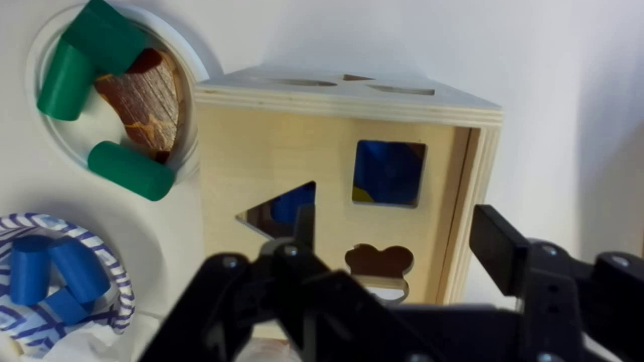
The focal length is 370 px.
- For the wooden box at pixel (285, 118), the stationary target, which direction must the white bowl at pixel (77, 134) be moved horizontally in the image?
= right
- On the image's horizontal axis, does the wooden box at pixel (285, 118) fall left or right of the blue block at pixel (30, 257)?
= right
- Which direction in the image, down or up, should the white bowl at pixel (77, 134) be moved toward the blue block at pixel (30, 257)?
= down
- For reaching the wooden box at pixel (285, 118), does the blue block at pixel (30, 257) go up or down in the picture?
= up
